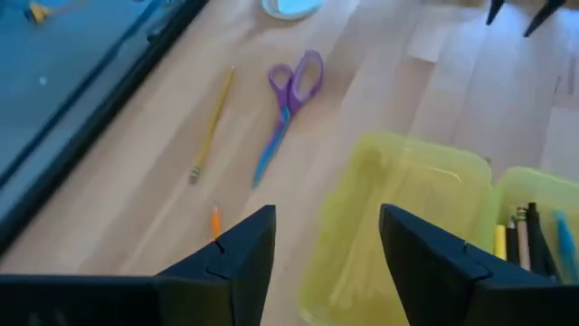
Where along the depth axis is the surface at (x=396, y=271), counting from the camera?
around 90 mm
How far is the surface at (x=390, y=245) from where the picture was taken?
around 94 mm
Compare the surface at (x=335, y=305) with the surface at (x=308, y=129): which one is closer to the camera?
the surface at (x=335, y=305)
distance from camera to the surface at (x=533, y=40)?
around 397 mm
What's the range from the camera to the surface at (x=345, y=149)?
around 360 mm
